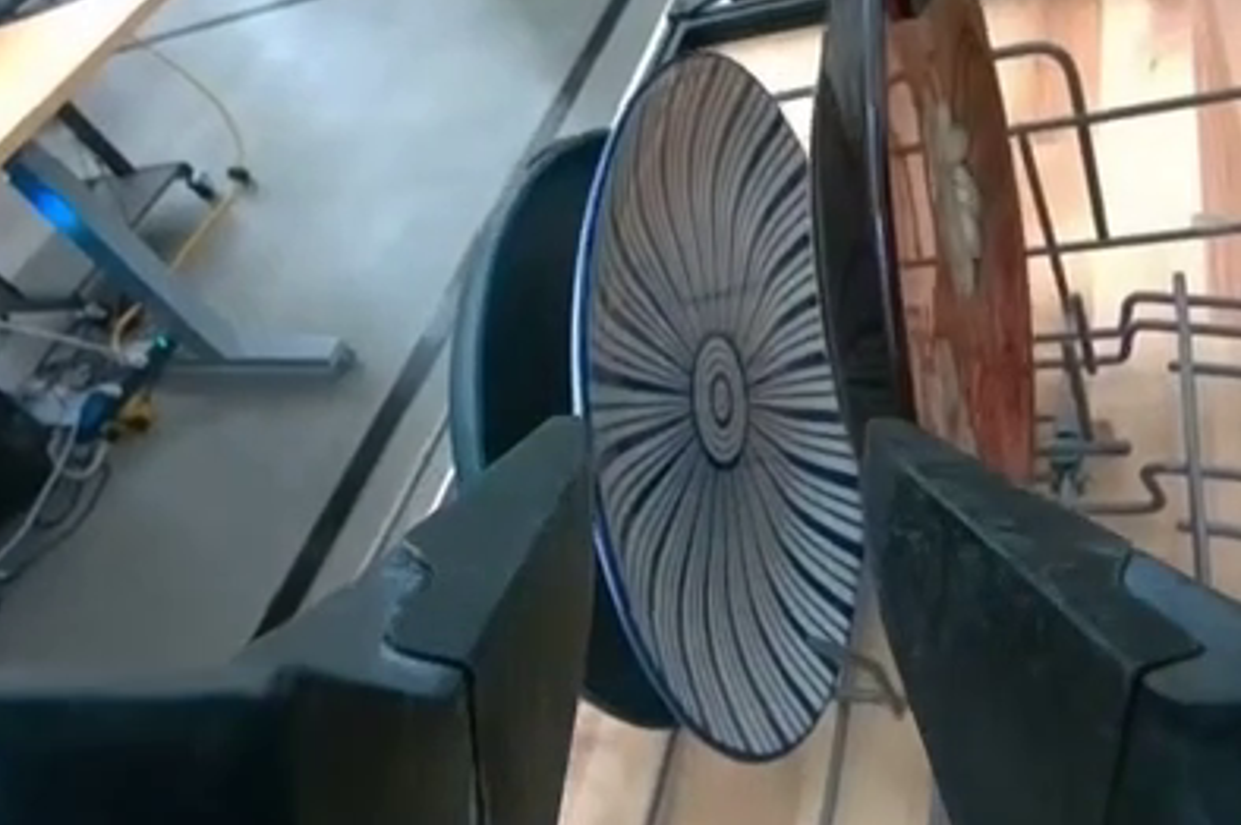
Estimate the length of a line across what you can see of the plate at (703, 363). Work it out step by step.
Actual span ≈ 19.2 cm
Opposite edges: (661, 73), (765, 758)
Apparent span = √((765 - 661)² + (758 - 73)²) = 693 px
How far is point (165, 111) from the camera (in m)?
3.40
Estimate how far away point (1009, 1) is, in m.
0.61
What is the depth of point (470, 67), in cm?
280.9
